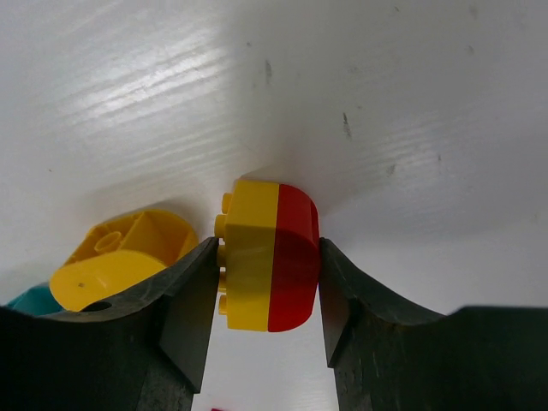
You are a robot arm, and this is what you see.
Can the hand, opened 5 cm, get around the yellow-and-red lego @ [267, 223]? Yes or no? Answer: yes
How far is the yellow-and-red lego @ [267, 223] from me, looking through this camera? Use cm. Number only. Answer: 12.4
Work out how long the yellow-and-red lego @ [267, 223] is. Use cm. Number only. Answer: 6.5
